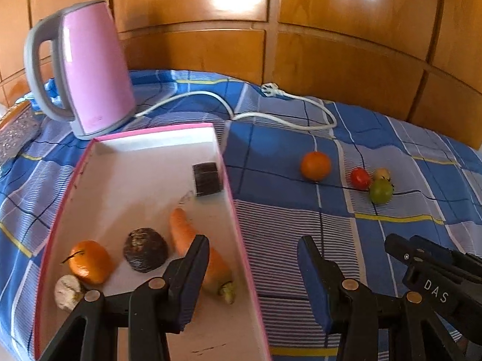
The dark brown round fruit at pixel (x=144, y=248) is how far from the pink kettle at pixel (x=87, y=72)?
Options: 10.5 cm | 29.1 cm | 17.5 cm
29.1 cm
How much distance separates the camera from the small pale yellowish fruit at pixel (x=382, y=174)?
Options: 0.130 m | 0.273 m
0.273 m
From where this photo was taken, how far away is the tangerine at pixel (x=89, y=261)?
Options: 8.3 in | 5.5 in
5.5 in
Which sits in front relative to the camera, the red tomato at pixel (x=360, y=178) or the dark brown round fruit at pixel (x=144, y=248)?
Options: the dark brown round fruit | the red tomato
the dark brown round fruit
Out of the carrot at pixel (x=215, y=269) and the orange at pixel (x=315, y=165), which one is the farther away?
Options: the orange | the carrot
the orange
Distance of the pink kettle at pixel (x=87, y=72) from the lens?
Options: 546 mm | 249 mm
249 mm
